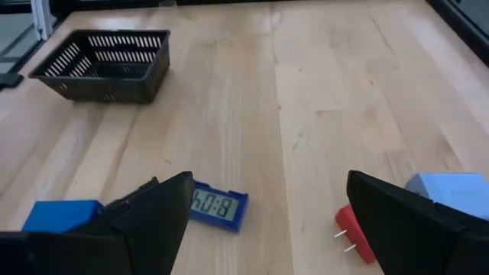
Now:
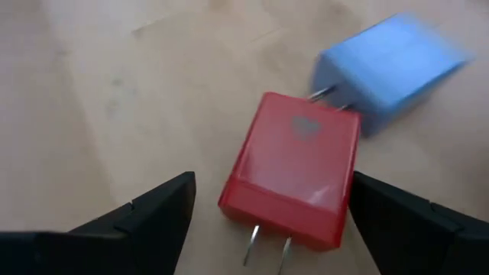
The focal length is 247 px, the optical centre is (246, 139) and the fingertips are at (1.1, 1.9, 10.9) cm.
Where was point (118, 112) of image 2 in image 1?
[297, 151]
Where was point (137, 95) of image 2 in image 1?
[308, 146]
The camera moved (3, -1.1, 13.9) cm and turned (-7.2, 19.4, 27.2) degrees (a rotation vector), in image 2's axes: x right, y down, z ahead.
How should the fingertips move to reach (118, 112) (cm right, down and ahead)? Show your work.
Same point in image 1: (297, 151)
Lens distortion: small
Without the rotation = (297, 151) rotated by (7.2, -19.4, -27.2) degrees = (208, 116)
Shift in x = 208 - 118 = 90 px
Pixels from centre = 208 - 246 = -38 px
Depth = (focal length * move right - pixels from centre * move ahead) / shift = (247 * 3 - (-38) * 13.9) / 90 = (741 - (-528.2)) / 90 = 1269.2 / 90 = 14.1 cm
Right of the camera = (x - centre x) * depth / focal length = (118 - 246) * 14.1 / 247 = -7.3 cm
Down from the camera = (y - centre y) * depth / focal length = (112 - 139) * 14.1 / 247 = -1.5 cm
From the fingertips = (right, down, depth) - fingertips = (-7.3, -1.5, 14.1) - (1.1, 1.9, 10.9) = (-8.4, -3.4, 3.2) cm
Would closing now pinch that exact spot? no
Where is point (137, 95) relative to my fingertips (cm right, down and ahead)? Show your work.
Same point in image 1: (308, 146)
Lens distortion: small
Without the rotation = (308, 146) rotated by (7.2, -19.4, -27.2) degrees = (215, 107)
Shift in x = 215 - 137 = 78 px
Pixels from centre = 215 - 246 = -31 px
Depth = (focal length * move right - pixels from centre * move ahead) / shift = (247 * 3 - (-31) * 13.9) / 78 = (741 - (-430.9)) / 78 = 1171.9 / 78 = 15.0 cm
Right of the camera = (x - centre x) * depth / focal length = (137 - 246) * 15.0 / 247 = -6.6 cm
Down from the camera = (y - centre y) * depth / focal length = (95 - 139) * 15.0 / 247 = -2.7 cm
From the fingertips = (right, down, depth) - fingertips = (-6.6, -2.7, 15.0) - (1.1, 1.9, 10.9) = (-7.7, -4.6, 4.1) cm
Would closing now pinch that exact spot? no
